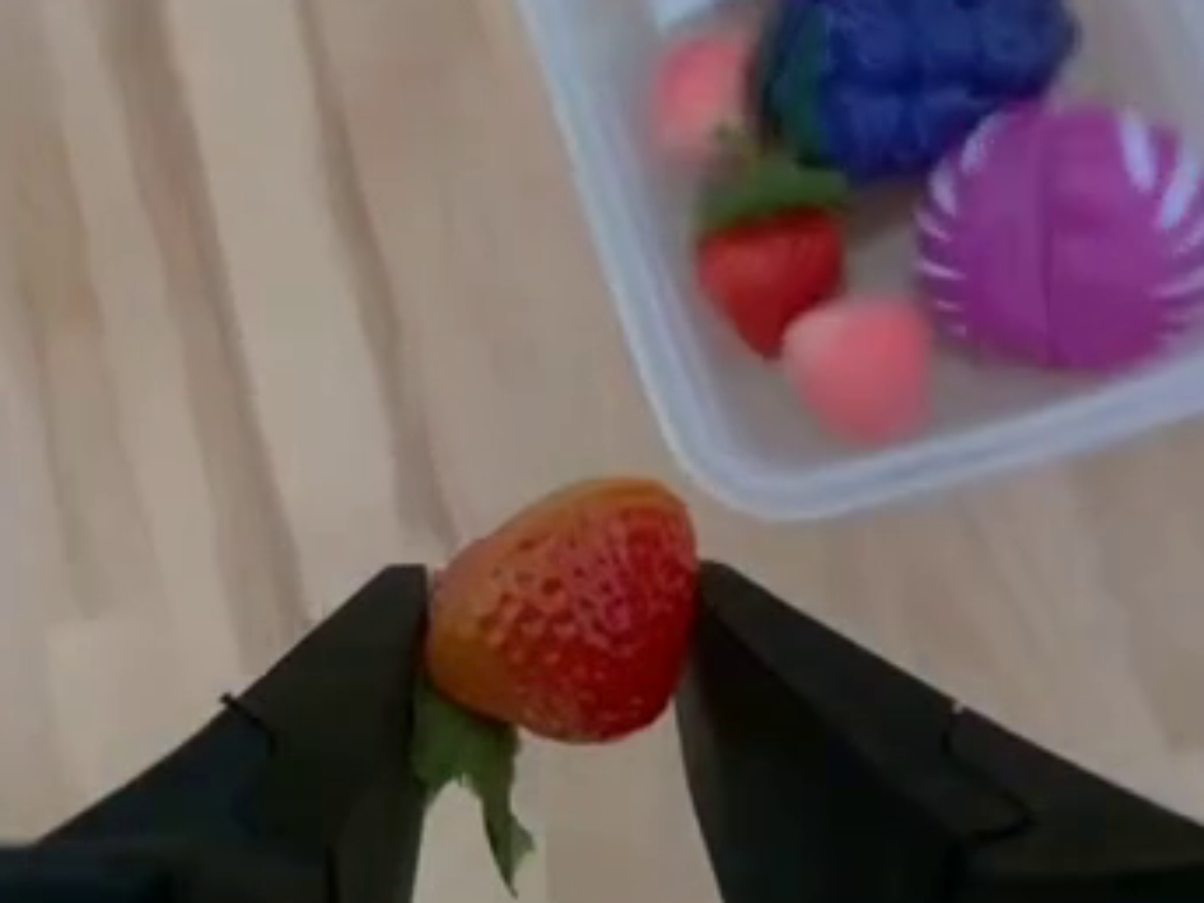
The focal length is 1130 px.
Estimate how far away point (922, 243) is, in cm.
22.3
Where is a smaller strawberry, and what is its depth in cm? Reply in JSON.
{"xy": [768, 260], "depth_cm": 23.7}
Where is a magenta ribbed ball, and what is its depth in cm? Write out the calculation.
Position in the image: (1065, 239)
Opposite edges: (1074, 103), (1074, 372)
Apparent span = 372 - 103 = 269 px
True span ≈ 5.0 cm
Depth = focal length × true span / apparent span = 1130 × 5.0 / 269 = 21.0 cm
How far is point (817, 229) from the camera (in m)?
0.237
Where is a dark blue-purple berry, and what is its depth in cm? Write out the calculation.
Position in the image: (915, 54)
Opposite edges: (754, 66), (1058, 66)
Apparent span = 1058 - 754 = 304 px
True span ≈ 5.9 cm
Depth = focal length × true span / apparent span = 1130 × 5.9 / 304 = 21.9 cm
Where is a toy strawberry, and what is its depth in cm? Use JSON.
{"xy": [565, 610], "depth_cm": 9.3}
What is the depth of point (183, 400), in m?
0.330
